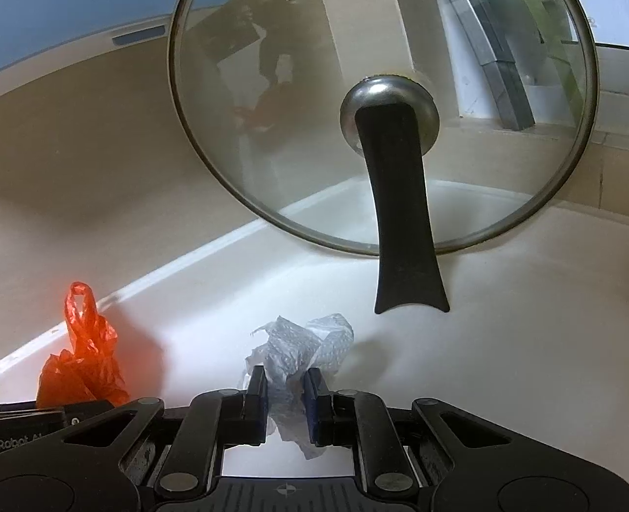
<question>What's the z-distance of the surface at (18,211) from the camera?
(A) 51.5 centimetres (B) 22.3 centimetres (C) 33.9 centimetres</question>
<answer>B</answer>
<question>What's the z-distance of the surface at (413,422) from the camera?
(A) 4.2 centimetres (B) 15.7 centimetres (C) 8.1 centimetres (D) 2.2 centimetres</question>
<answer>C</answer>
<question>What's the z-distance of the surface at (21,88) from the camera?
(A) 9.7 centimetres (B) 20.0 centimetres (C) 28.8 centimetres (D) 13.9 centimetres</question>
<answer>B</answer>
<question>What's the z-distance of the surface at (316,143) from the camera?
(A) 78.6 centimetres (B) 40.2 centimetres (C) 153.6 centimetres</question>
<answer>B</answer>
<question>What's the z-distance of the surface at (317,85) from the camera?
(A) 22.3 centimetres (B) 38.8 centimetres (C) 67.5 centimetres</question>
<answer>B</answer>
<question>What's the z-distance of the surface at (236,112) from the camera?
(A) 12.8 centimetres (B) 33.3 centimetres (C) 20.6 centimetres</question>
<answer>B</answer>
